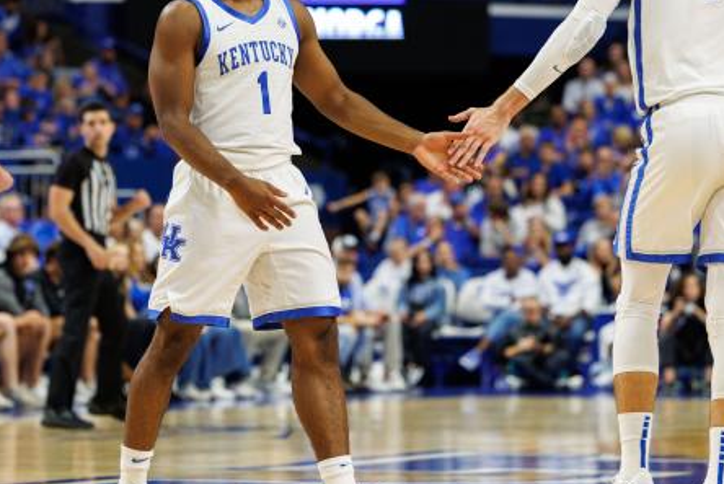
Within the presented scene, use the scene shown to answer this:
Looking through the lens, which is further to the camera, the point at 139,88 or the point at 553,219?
the point at 139,88

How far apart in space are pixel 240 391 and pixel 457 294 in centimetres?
545

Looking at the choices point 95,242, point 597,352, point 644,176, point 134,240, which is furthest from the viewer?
point 597,352

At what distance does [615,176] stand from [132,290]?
34.0ft

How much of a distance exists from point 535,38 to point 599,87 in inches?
148

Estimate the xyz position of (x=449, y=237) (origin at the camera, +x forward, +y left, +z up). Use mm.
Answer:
(38287, -1019, 57)

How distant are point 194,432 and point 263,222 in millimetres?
11229

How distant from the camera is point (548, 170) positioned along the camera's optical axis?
131 ft

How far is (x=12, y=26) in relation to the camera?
42.9 meters

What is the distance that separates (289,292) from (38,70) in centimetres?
2963

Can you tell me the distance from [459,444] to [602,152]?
19.3 meters

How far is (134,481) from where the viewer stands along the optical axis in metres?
11.4

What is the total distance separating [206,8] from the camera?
11402mm

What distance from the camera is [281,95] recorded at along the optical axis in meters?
11.5

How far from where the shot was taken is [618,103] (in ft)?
139

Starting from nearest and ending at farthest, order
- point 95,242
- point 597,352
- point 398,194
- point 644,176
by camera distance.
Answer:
point 644,176 → point 95,242 → point 597,352 → point 398,194

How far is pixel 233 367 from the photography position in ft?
99.8

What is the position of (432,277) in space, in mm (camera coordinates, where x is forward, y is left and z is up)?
(35283, -763, -386)

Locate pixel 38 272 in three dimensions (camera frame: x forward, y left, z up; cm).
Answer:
(2791, 276, -26)

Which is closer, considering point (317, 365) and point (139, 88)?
point (317, 365)

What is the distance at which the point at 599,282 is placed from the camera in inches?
1351

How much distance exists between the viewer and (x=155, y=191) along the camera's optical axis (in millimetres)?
38645
